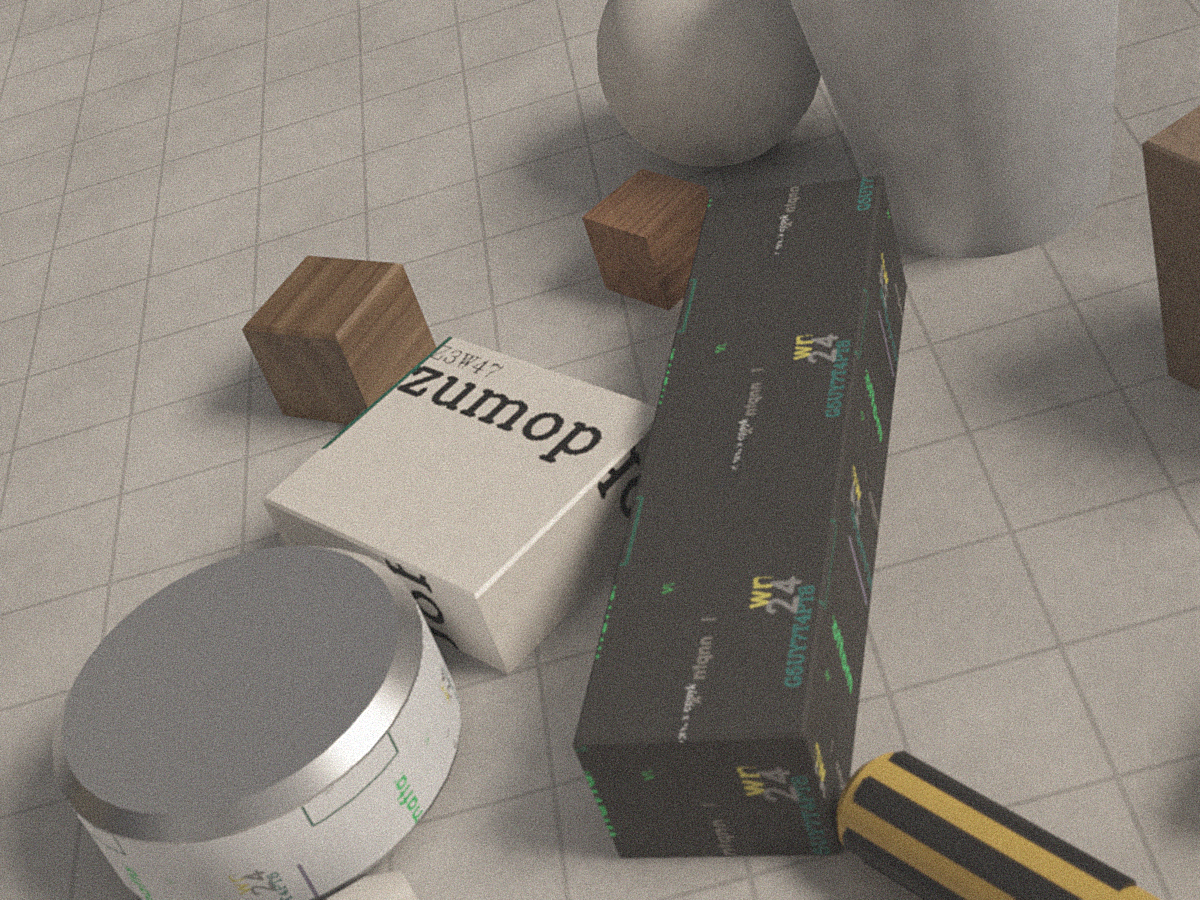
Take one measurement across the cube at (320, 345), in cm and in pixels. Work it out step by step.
Actual size ≈ 5.0 cm
Opposite edges: (271, 389), (405, 271)
Size in pixels = sqrt((405 - 271)^2 + (389 - 271)^2) = 179 px
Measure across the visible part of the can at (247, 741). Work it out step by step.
Actual size ≈ 8.2 cm
Opposite edges: (96, 842), (425, 623)
Size in pixels = sqrt((425 - 96)^2 + (842 - 623)^2) = 395 px
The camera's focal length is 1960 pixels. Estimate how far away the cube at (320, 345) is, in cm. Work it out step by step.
Distance = focal length * actual size / size in pixels = 1960 * 5.0 / 179 = 54.7 cm
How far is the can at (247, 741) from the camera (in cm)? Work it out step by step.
Distance = focal length * actual size / size in pixels = 1960 * 8.2 / 395 = 40.7 cm
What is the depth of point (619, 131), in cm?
62.3
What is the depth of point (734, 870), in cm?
39.1
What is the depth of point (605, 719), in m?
0.380
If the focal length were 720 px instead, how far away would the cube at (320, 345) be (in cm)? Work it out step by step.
Distance = focal length * actual size / size in pixels = 720 * 5.0 / 179 = 20.1 cm
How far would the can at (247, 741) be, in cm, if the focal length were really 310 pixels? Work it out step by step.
Distance = focal length * actual size / size in pixels = 310 * 8.2 / 395 = 6.4 cm
